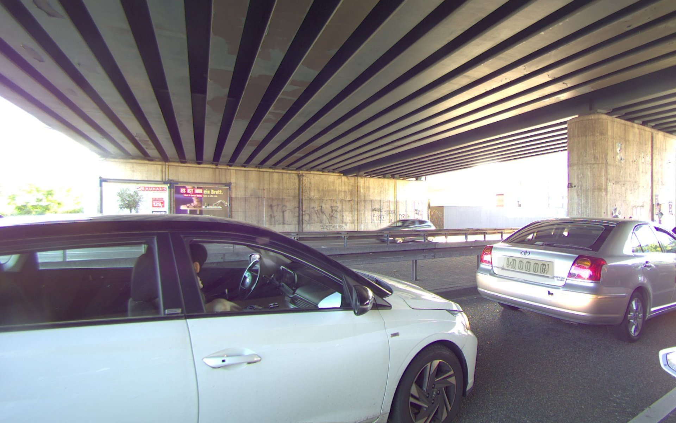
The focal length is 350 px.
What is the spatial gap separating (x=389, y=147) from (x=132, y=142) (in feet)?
50.3

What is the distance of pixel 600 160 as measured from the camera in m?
12.1

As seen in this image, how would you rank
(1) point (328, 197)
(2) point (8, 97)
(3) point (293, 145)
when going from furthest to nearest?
(1) point (328, 197) → (3) point (293, 145) → (2) point (8, 97)

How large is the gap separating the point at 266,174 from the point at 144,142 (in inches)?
358

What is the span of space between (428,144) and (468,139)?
3.62 m

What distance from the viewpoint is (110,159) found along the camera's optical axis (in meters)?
21.2

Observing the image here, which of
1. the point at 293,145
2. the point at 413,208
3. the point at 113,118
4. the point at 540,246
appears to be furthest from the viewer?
the point at 413,208

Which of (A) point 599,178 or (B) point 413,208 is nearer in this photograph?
(A) point 599,178

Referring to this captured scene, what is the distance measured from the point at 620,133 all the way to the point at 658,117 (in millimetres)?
2886

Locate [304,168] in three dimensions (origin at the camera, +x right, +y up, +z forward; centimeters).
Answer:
(-296, 352, 2804)

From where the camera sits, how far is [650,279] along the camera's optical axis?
14.7ft

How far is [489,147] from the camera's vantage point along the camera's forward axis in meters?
20.8

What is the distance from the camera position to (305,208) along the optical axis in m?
27.8

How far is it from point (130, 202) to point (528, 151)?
82.7 feet

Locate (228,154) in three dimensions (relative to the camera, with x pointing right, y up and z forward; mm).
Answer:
(-8199, 4177, 25344)

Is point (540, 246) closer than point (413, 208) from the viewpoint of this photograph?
Yes

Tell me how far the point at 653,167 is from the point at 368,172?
2092 cm

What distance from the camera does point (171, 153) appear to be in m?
22.2

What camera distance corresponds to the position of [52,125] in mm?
15001

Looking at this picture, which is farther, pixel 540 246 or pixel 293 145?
pixel 293 145

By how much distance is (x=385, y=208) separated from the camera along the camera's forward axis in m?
32.1

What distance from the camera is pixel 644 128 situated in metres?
14.0

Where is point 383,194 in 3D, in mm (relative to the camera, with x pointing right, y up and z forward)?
(3977, 1757, 31958)
